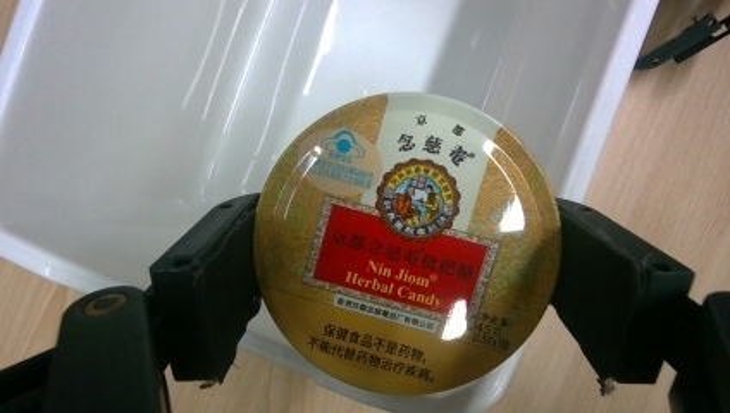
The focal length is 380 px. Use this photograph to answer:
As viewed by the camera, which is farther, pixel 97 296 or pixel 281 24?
pixel 281 24

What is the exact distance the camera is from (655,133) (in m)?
0.23

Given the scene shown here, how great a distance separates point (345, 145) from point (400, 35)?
7.09 inches

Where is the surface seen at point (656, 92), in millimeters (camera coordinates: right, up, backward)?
(180, 71, -229)

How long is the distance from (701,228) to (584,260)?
220 mm

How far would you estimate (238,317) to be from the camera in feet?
0.26

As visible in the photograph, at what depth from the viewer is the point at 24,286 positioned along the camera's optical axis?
0.25m

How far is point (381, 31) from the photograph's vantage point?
9.18 inches

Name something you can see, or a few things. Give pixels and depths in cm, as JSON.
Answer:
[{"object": "round gold candy tin", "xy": [408, 241], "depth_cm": 8.3}]

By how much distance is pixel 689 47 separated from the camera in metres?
0.20

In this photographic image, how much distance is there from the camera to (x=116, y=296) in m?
0.07

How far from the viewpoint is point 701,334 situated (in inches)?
2.36

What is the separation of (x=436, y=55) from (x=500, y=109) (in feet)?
0.17

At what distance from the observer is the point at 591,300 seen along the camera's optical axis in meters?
0.08

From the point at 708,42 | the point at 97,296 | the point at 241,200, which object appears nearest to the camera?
the point at 97,296

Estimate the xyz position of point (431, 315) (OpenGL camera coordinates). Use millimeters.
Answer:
(15, -24, -84)

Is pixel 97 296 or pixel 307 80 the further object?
pixel 307 80

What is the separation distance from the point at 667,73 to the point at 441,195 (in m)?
0.24
